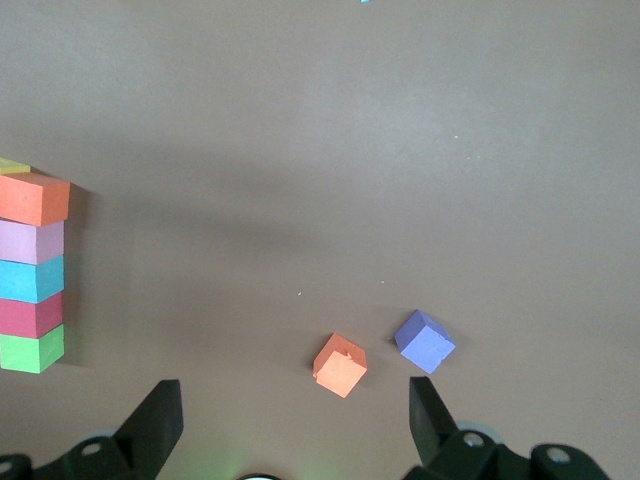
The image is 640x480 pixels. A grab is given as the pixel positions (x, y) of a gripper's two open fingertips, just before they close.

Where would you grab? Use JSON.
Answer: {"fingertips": [[394, 344], [452, 332]]}

